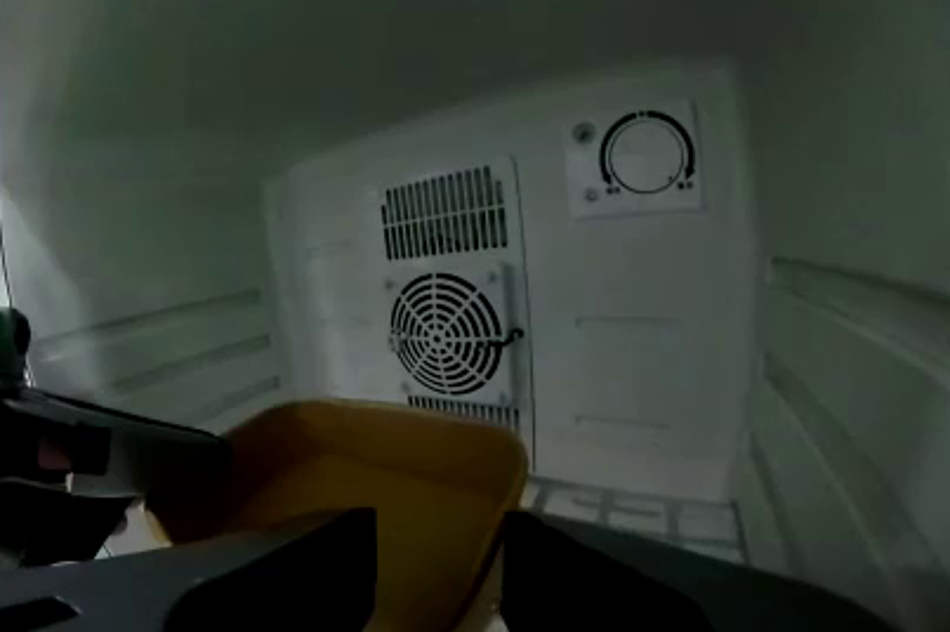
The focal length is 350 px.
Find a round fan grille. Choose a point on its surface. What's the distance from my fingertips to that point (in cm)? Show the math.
Where the fingertips would meet: at (412, 508), depth ≈ 10.7 cm
Round fan grille: at (451, 328), depth ≈ 21.4 cm
Forward = object depth − fingertip depth = 21.4 − 10.7 = 10.7 cm
Right of the fingertips ≈ 1.7 cm
Down from the fingertips ≈ -6.0 cm
Total distance = √(forward² + right² + down²) = √(10.7² + 1.7² + (-6.0)²) = 12.4 cm
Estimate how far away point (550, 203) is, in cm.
17.6
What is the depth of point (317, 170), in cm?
25.0
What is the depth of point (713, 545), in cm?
12.7
